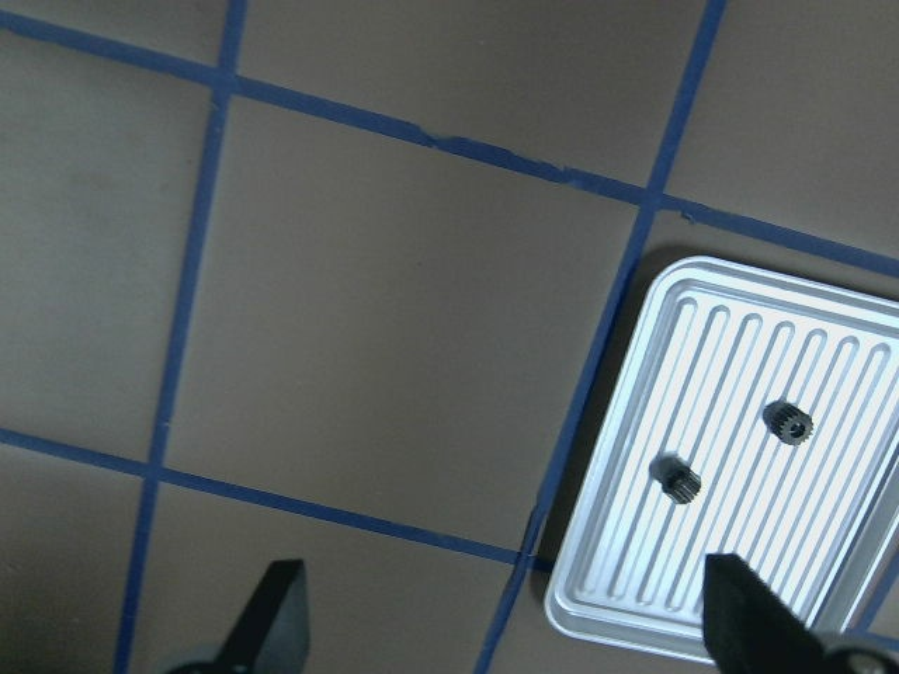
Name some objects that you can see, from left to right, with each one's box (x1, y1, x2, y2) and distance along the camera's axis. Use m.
- white ridged tray: [545, 257, 899, 661], 0.389 m
- small black cylindrical part: [650, 454, 701, 504], 0.392 m
- small black cylindrical part: [763, 400, 813, 447], 0.382 m

